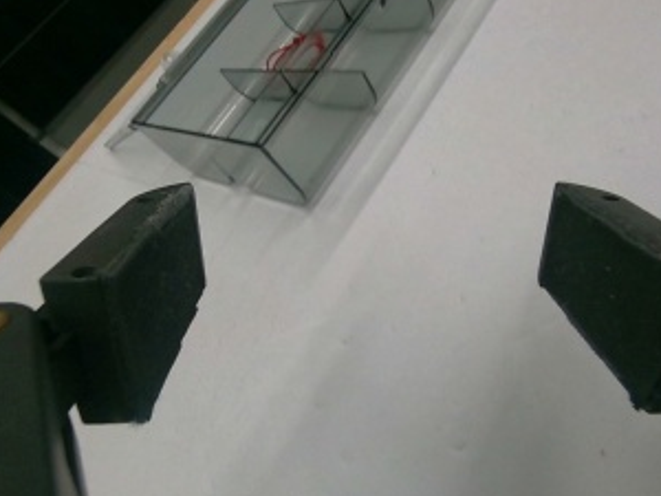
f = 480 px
(1) depth of the surface at 640,373
Answer in centimeters.
Solution: 8 cm
(2) How far is it from the surface at 199,197 over to the surface at 640,373? Answer in centimeters.
Solution: 24 cm
(3) Check: the surface at 611,393 nearer than 20 cm to camera? Reply YES or NO.
Solution: YES
(4) What depth does the camera see the surface at 659,384 at? Answer in centimeters.
Solution: 7 cm
(5) Compute the depth of the surface at 1,199 in camera coordinates. Answer in centimeters.
Solution: 154 cm
(6) Now find how far the surface at 197,468 is from the surface at 626,311. Answer in centimeters.
Solution: 15 cm
